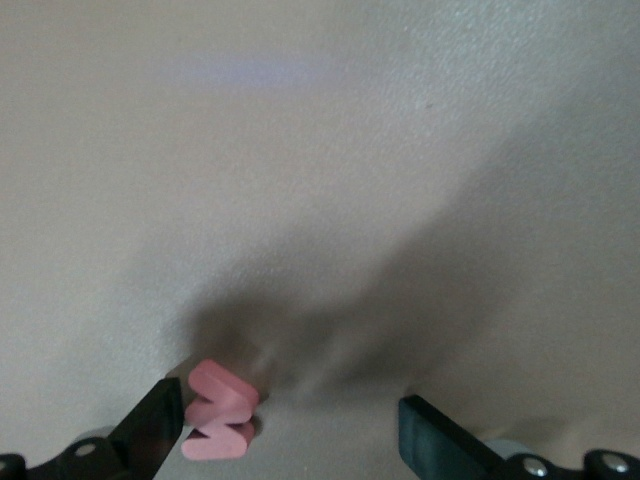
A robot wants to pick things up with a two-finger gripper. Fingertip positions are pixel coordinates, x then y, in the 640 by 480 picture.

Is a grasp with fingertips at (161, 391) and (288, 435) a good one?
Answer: Yes

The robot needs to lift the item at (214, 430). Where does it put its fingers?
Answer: [[166, 394], [287, 425]]

